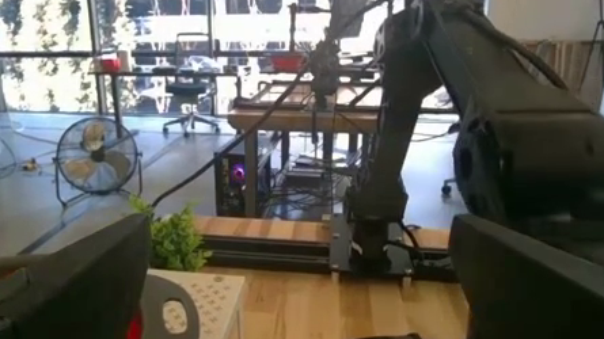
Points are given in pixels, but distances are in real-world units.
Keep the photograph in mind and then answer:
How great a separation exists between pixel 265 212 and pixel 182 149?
6.349 ft

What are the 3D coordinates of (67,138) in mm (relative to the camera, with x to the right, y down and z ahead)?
(-1682, -217, 3009)

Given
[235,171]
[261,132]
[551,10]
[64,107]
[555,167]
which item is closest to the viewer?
[555,167]

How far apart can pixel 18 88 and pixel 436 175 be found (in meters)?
4.52

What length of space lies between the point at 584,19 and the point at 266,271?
4.37m

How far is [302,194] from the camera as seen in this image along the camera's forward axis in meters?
2.83

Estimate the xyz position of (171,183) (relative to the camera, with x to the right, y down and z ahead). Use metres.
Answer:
(-0.993, 0.109, 3.275)

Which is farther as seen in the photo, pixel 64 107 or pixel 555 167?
pixel 64 107

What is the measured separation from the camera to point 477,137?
0.24 m

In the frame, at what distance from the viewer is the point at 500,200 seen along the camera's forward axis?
222 mm

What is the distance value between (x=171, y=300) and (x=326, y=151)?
114.08 inches

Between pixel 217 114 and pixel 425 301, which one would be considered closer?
pixel 425 301

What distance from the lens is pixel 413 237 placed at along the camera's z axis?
728mm

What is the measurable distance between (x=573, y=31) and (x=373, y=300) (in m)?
4.29

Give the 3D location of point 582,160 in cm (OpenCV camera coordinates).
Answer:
(13.6, -0.4, 22.3)

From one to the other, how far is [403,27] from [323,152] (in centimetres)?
274.1

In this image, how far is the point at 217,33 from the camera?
4.42m

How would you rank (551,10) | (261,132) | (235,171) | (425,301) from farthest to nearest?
1. (551,10)
2. (235,171)
3. (261,132)
4. (425,301)

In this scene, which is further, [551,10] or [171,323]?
[551,10]

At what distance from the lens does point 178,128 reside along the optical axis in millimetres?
4853

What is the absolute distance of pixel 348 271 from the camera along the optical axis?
68.1 cm

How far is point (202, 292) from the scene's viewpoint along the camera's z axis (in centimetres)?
40.6

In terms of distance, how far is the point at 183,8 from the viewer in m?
4.38
